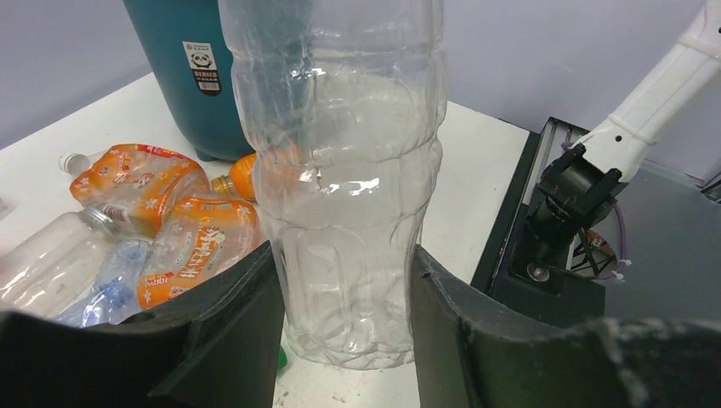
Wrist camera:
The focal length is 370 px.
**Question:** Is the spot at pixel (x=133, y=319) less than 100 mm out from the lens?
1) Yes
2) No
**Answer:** 1

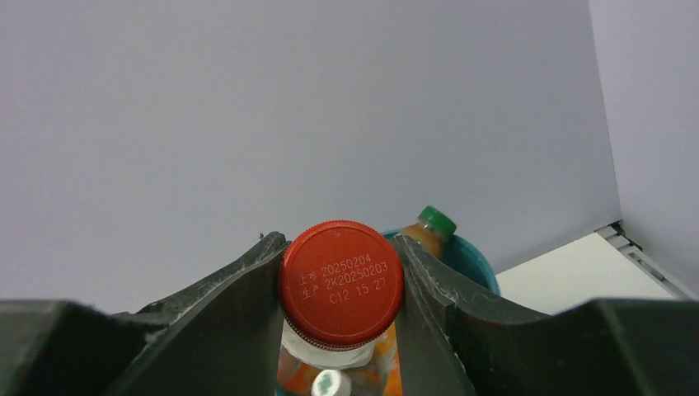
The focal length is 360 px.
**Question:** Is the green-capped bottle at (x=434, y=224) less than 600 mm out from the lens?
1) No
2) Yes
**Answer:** 2

